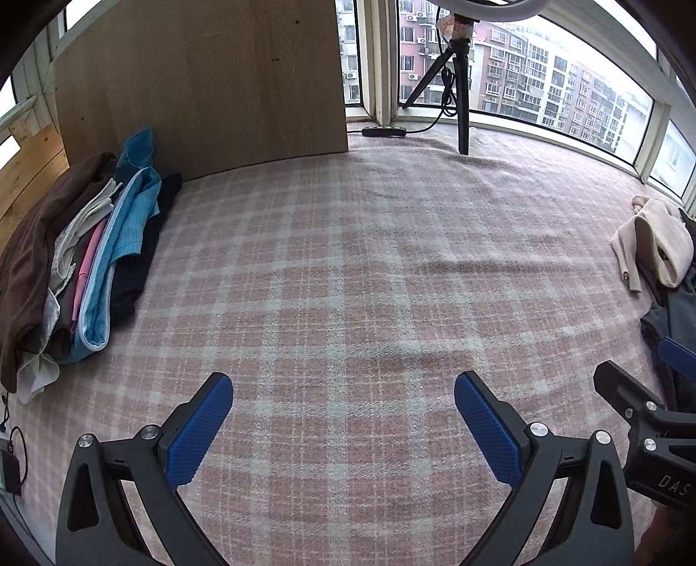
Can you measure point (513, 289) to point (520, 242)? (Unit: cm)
About 6.6 cm.
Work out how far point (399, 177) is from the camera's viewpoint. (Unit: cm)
The camera is 28.9 cm from point (399, 177).
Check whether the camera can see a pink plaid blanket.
yes
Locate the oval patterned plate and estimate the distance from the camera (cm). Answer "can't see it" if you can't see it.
can't see it
